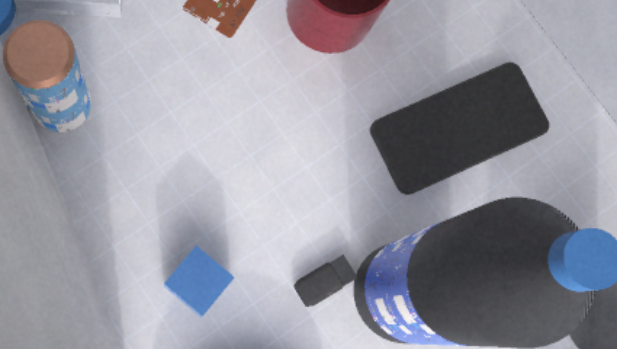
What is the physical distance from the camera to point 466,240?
1.532 ft

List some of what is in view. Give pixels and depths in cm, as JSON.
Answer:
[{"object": "bottle", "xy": [488, 278], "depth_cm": 44.9}, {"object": "plug", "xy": [324, 281], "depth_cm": 67.8}]

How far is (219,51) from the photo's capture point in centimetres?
71.8

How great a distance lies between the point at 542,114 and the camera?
750mm

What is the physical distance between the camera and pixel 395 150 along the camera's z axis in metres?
0.719

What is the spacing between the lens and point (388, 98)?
737 millimetres

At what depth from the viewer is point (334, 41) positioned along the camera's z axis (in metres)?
0.707
